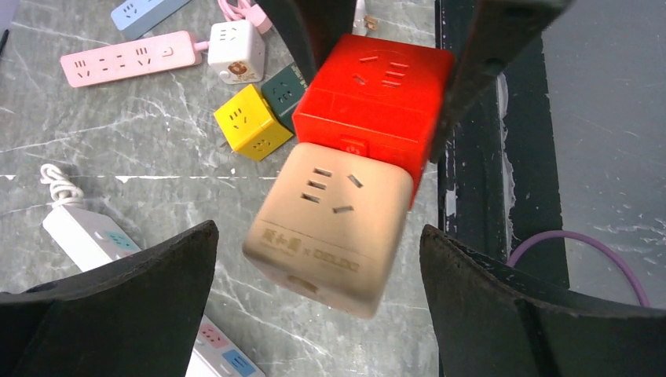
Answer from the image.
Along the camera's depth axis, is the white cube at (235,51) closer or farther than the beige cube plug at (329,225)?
Farther.
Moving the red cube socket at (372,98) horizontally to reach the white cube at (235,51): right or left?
Left.
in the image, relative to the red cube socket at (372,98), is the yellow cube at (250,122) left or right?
Left.
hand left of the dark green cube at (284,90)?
Nope.
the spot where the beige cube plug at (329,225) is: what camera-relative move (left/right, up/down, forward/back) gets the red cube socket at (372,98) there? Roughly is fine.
Left: 0.02 m / down: 0.05 m / back: 0.01 m.
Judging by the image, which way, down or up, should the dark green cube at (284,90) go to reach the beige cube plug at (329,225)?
Down.
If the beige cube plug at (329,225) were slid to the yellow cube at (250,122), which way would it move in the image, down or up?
Up.
